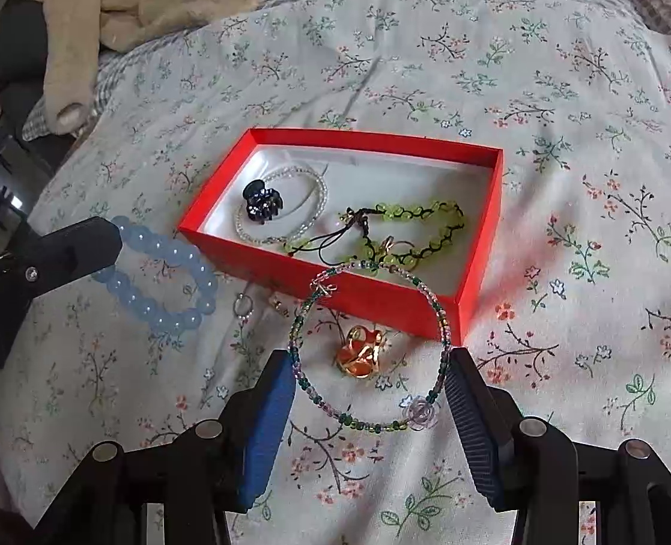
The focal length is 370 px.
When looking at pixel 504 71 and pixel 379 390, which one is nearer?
pixel 379 390

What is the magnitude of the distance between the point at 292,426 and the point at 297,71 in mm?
391

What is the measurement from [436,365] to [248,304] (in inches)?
5.14

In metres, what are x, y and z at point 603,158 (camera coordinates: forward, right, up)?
(0.210, 0.194, 0.084)

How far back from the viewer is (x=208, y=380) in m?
0.231

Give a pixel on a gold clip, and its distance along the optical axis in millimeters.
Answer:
(361, 352), 193 millimeters

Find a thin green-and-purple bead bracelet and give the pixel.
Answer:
(419, 412)

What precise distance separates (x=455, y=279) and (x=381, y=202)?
0.218ft

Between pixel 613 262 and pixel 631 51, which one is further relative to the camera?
pixel 631 51

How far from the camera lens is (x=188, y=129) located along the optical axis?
1.284 ft

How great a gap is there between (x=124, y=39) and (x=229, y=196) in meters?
0.859

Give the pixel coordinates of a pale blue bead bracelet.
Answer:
(160, 274)

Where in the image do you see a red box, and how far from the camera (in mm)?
(370, 137), 210 mm

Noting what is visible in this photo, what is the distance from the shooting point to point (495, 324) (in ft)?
0.615

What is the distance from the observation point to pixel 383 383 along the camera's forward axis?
7.54 inches

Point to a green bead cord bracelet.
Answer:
(418, 214)

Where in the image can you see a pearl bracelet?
(310,196)

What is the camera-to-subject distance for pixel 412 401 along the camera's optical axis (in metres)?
0.177

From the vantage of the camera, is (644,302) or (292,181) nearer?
(644,302)

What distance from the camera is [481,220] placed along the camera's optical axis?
0.504 ft

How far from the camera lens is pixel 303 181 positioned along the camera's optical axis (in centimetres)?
23.9

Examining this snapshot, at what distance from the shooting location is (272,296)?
0.240m

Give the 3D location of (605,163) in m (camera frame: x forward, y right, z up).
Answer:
(0.208, 0.194, 0.079)
